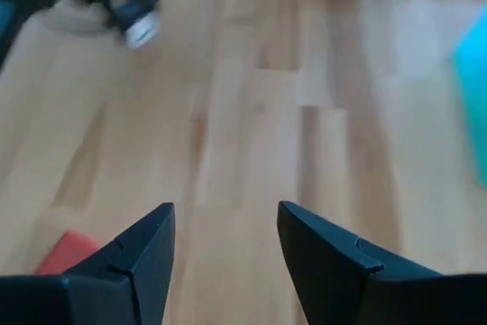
the teal block relative offset (hand frame):
26 cm to the right, 6 cm up, 21 cm forward
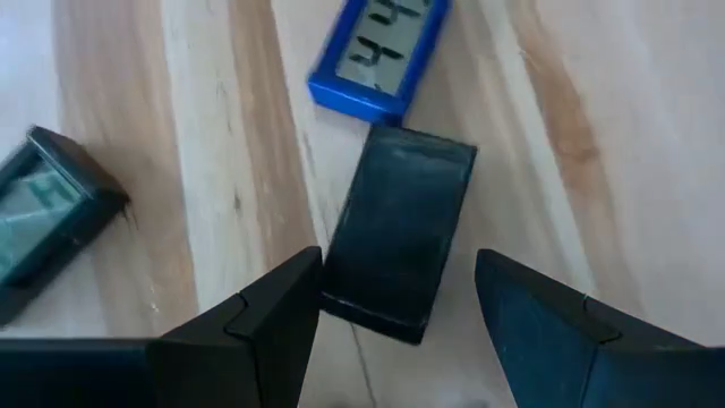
the grey display at pixel <374, 62> relative offset (hand frame):
1 cm to the left, 6 cm up, 4 cm forward
